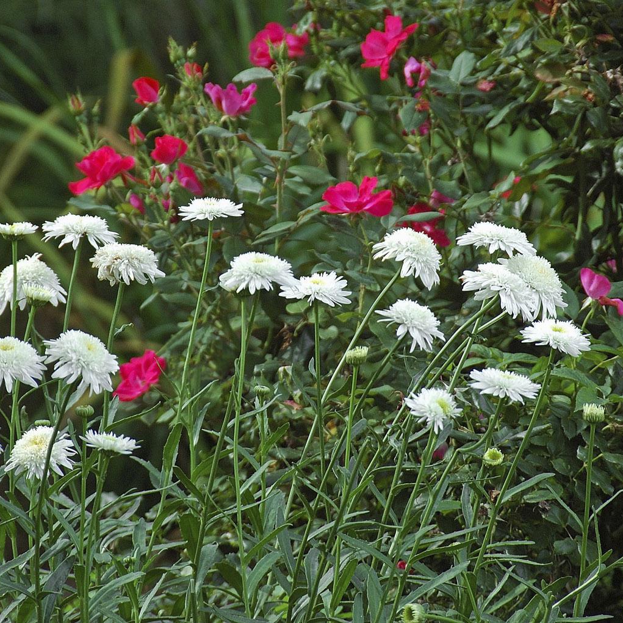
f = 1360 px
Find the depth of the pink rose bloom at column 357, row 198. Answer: Somewhere near 56.1 inches.
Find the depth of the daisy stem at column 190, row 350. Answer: Somewhere near 46.2 inches.
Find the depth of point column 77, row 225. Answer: Somewhere near 46.5 inches.
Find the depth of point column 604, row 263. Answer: Somewhere near 63.0 inches.
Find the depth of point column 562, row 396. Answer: Somewhere near 53.2 inches.
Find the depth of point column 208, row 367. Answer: Somewhere near 65.4 inches.
